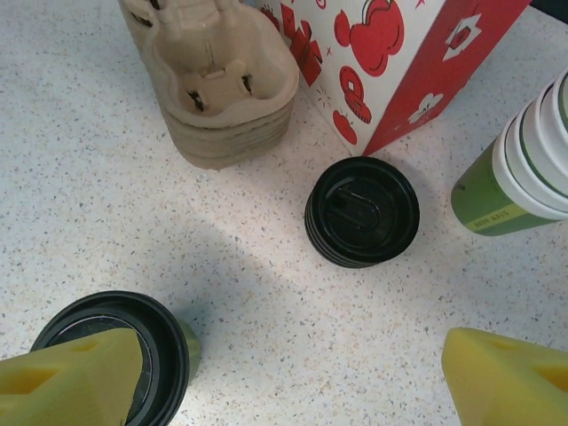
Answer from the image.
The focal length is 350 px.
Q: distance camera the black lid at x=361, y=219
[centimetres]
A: 29.4 centimetres
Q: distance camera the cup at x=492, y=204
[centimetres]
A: 26.7 centimetres
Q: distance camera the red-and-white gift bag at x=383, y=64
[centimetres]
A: 24.4 centimetres
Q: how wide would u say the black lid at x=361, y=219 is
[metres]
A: 0.094 metres
